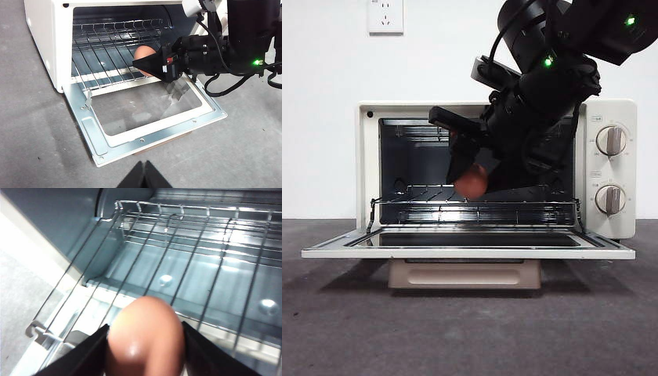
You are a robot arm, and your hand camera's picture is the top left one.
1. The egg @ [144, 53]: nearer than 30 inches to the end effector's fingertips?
Yes
